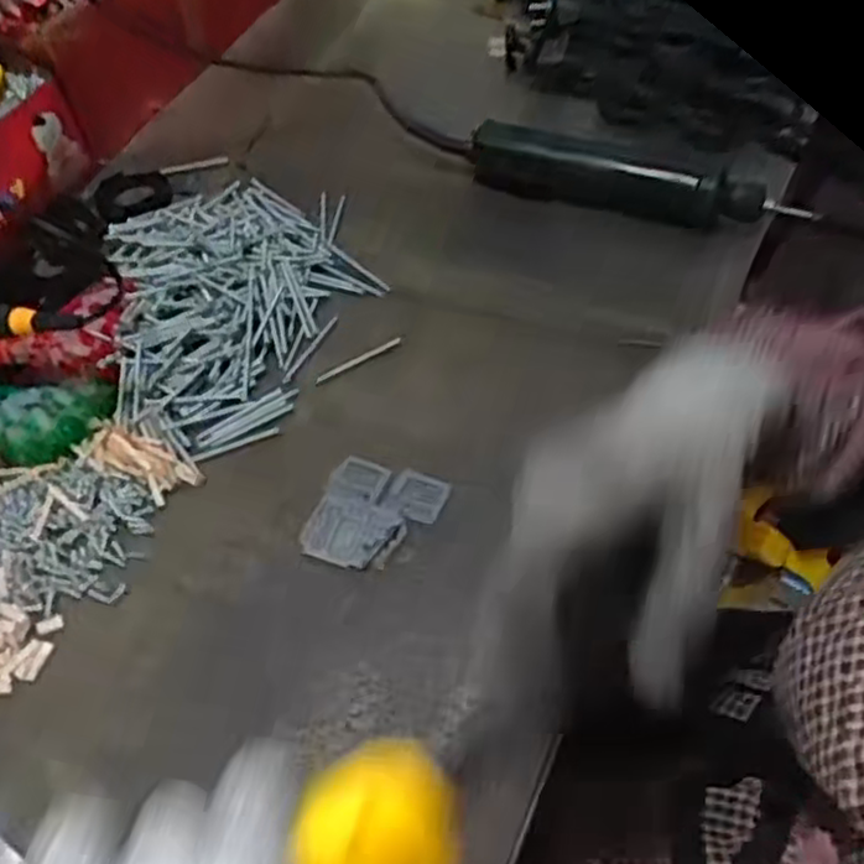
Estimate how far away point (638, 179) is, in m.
0.623
